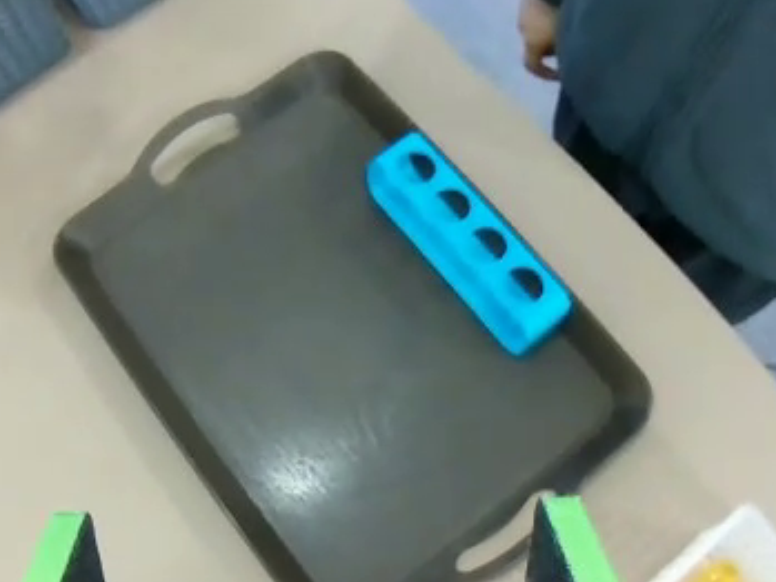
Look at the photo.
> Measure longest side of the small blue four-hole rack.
~175 mm
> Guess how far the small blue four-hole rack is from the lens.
~554 mm
